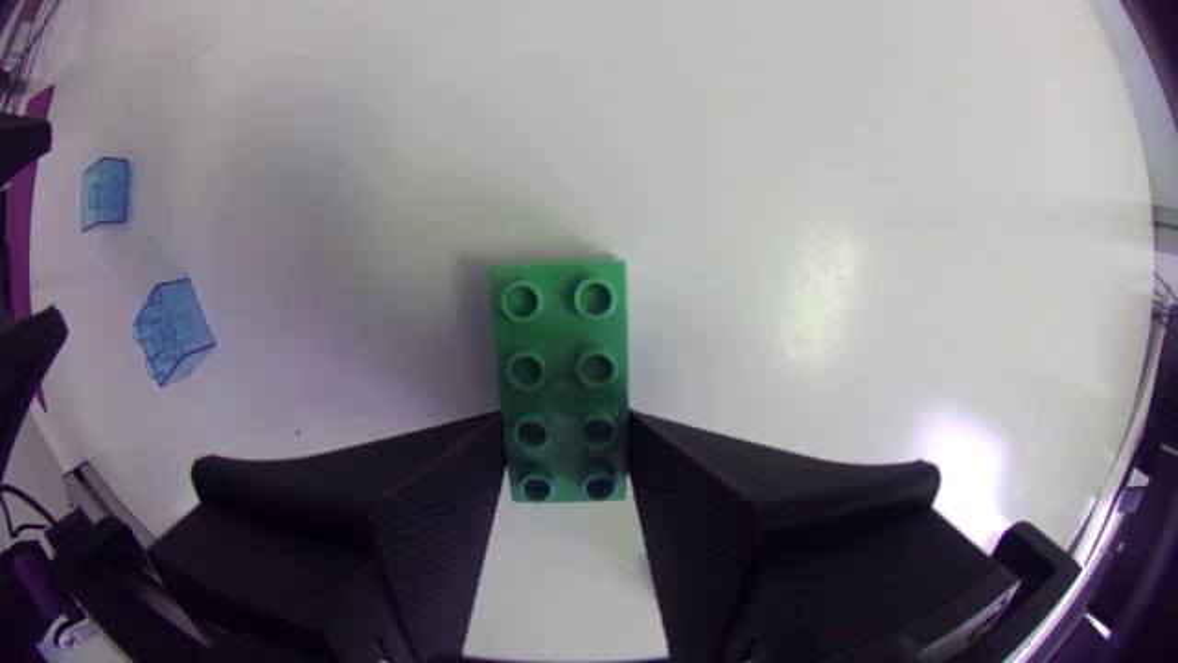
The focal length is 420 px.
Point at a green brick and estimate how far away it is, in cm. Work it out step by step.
Pixel: (558, 301)
Edges: (498, 384), (626, 379)
Apparent span = sqrt((626 - 498)^2 + (384 - 379)^2) = 128 px
Physical span: about 3.1 cm
Distance = focal length * physical span / apparent span = 420 * 3.1 / 128 = 10.2 cm
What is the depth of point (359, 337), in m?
0.118
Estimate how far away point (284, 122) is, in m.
0.105
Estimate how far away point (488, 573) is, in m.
0.134
